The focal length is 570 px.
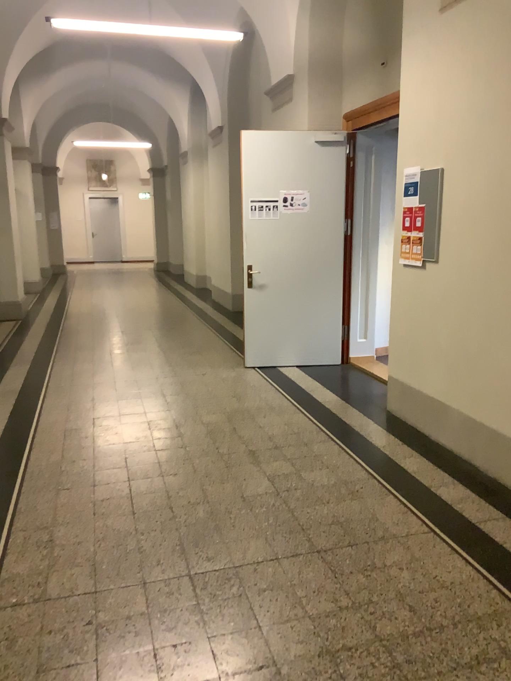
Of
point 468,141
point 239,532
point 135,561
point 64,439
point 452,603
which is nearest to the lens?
point 452,603

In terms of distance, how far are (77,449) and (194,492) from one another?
3.43 feet

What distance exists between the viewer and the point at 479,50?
3232 mm

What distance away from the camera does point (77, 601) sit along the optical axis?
7.56 feet

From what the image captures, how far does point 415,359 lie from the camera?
4.12 metres

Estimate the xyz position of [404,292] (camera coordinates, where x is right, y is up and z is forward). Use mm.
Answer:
(1096, 295, 4133)

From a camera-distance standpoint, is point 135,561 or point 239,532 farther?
point 239,532

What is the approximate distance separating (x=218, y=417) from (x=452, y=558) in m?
2.24

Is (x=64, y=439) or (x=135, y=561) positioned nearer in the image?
(x=135, y=561)

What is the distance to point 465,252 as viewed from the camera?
11.4ft

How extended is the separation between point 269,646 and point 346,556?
0.67 m

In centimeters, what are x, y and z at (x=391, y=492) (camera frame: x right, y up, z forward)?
(77, -90, 321)

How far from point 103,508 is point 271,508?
0.90 m

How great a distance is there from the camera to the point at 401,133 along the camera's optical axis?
4023 mm

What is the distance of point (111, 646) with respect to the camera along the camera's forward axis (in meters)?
2.06

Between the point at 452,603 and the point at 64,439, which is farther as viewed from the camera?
the point at 64,439

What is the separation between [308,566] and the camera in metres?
2.53

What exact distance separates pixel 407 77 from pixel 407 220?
101cm

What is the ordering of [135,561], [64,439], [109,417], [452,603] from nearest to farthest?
[452,603], [135,561], [64,439], [109,417]

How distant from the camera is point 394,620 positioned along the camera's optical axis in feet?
7.15

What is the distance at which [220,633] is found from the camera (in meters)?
2.12

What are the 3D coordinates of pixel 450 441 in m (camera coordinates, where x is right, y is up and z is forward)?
(1.30, -0.72, 3.78)

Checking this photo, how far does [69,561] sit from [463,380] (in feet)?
8.24
